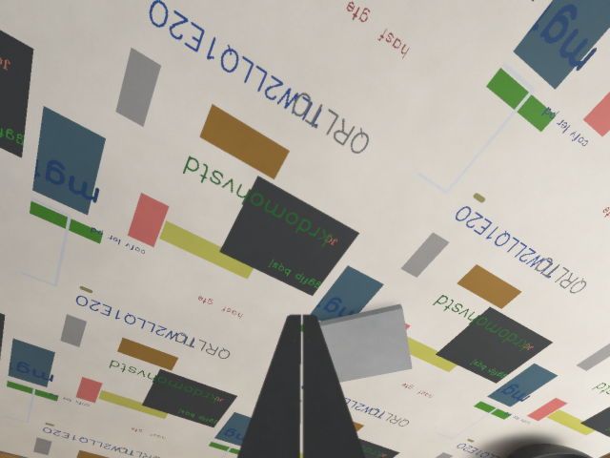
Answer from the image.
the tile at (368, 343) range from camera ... 0.20 m.
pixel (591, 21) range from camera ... 0.12 m.
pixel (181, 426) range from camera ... 0.26 m.
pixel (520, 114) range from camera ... 0.13 m.
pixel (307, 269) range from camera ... 0.18 m.
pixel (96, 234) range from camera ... 0.16 m.
